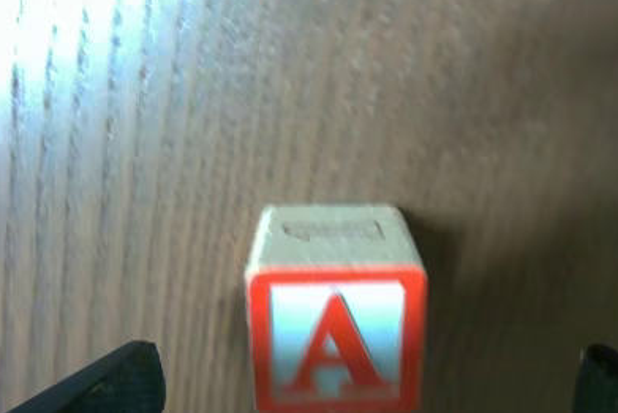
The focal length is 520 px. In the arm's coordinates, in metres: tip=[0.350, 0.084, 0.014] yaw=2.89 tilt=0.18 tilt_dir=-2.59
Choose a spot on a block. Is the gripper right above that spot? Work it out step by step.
Block: at (334, 274)
Where the gripper would land: (359, 371)
Offset right in the picture ≈ -0.005 m
Offset up in the picture ≈ 0.022 m
Picture right, in the arm's axes = (cos(yaw), sin(yaw)) = (cos(2.89), sin(2.89)) = (-0.969, 0.249)
Picture up, in the arm's axes = (-sin(yaw), cos(yaw)) = (-0.249, -0.969)
Move = offset right × picture right + offset up × picture up = -0.005 × (-0.969, 0.249) + 0.022 × (-0.249, -0.969) = (-0.001, -0.023) m
Goal = tip + move = (0.350, 0.084) + (-0.001, -0.023) = (0.349, 0.061) m
Distance to move = √((-0.001)² + (-0.023)²) = 0.023 m
Lined up (within 0.02 m)? 0.023 ≥ 0.02, so no
